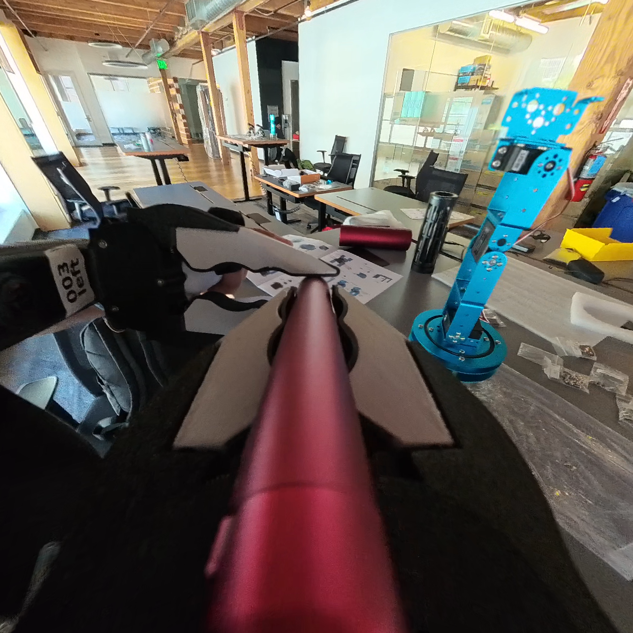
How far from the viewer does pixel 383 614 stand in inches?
1.48

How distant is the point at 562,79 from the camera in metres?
2.96

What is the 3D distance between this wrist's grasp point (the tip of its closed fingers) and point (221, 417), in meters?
0.10

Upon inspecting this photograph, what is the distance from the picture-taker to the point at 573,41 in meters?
2.81

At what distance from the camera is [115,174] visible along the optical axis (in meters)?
4.87

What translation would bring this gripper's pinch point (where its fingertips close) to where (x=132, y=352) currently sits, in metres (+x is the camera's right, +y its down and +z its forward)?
(-0.577, 0.127, 0.680)

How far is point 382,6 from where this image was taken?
4163 millimetres

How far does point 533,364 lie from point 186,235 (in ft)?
1.71

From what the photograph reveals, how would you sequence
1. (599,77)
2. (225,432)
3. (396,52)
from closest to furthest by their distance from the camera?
(225,432) < (599,77) < (396,52)

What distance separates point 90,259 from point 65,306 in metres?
0.04

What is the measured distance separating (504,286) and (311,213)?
4.30 metres

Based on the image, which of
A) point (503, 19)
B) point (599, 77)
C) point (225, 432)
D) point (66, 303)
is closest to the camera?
point (225, 432)

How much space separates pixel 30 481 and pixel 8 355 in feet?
7.62

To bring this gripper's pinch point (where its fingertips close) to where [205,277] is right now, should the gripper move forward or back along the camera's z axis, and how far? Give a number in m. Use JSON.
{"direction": "forward", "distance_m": 0.043}

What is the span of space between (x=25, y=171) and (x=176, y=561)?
5.10 meters

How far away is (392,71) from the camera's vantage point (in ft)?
14.54

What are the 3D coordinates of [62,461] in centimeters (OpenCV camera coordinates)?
(-24.1, 13.8, 25.2)

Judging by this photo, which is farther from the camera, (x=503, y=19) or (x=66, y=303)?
(x=503, y=19)

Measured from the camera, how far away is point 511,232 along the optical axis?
26.0 cm

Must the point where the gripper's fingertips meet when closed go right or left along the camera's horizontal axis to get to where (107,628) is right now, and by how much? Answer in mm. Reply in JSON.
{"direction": "left", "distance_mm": 28}

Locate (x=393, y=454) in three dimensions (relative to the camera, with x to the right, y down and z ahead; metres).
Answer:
(0.018, 0.032, 0.062)

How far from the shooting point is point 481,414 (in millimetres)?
69

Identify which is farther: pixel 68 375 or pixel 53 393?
pixel 68 375

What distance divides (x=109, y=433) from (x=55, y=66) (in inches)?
302.36

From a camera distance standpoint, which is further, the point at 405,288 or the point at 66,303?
the point at 405,288

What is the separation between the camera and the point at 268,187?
11.455 ft

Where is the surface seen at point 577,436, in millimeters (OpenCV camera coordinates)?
(325, 150, 331)
